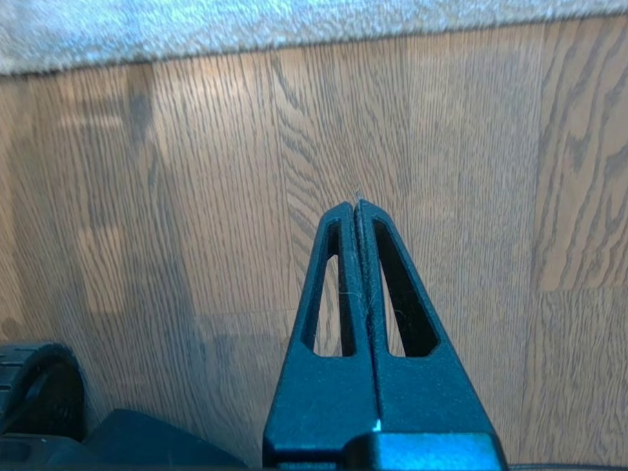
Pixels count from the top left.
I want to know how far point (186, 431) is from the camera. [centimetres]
~54.0 centimetres
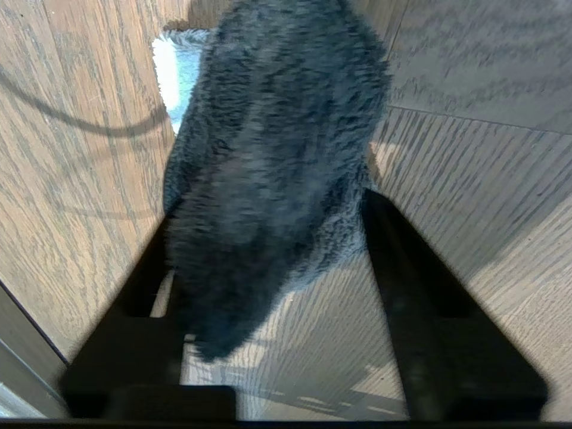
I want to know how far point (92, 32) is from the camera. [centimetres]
~13.4 centimetres
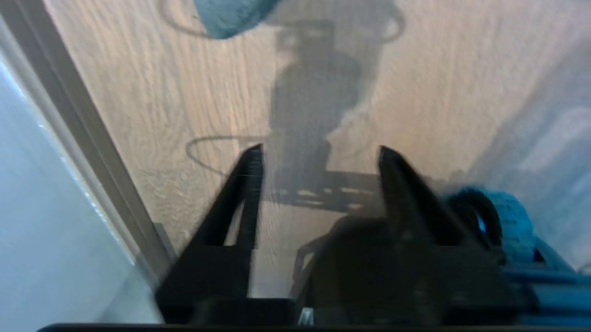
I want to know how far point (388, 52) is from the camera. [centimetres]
~35.5 centimetres
